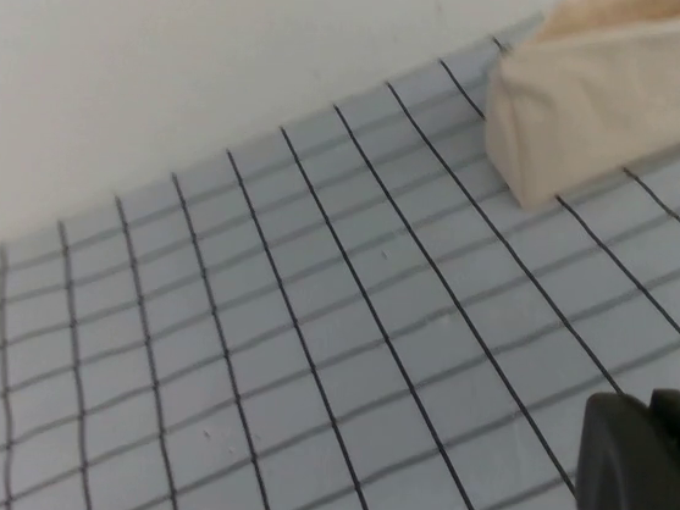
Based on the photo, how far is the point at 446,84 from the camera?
591mm

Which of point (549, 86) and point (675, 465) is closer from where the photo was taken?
point (675, 465)

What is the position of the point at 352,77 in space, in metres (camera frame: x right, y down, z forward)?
(0.010, -0.145, 0.601)

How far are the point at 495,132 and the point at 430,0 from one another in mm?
168

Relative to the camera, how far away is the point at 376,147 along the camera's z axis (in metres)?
0.562

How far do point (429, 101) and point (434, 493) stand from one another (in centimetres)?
32.4

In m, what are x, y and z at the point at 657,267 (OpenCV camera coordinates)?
(0.181, 0.007, 0.422)

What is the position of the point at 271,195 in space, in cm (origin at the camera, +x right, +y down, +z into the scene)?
(-5.2, -4.5, 55.5)

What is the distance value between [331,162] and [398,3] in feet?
0.444

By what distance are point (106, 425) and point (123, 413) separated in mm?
12

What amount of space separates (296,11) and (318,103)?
0.079m

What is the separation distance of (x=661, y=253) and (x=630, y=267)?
0.065 feet

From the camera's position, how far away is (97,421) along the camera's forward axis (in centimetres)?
45.0

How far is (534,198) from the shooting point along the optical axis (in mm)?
471

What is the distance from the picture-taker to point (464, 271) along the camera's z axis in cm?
45.7

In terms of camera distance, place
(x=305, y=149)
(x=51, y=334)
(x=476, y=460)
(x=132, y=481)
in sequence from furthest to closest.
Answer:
(x=305, y=149) → (x=51, y=334) → (x=132, y=481) → (x=476, y=460)

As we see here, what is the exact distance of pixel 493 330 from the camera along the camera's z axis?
0.422 metres

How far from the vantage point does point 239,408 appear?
431mm

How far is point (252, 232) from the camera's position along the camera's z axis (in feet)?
1.748

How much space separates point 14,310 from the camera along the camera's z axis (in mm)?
535

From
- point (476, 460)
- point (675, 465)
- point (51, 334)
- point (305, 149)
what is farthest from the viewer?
point (305, 149)

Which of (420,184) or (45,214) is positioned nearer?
(420,184)

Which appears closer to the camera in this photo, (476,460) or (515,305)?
(476,460)
